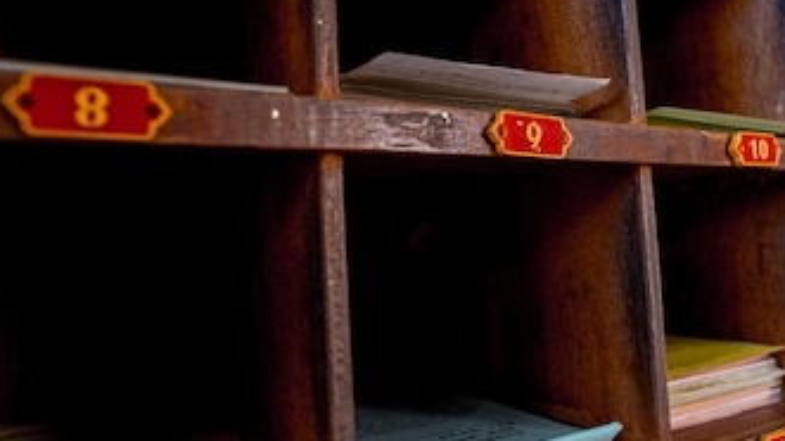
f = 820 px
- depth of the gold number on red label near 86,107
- 224 millimetres
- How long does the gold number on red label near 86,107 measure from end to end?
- 46 millimetres
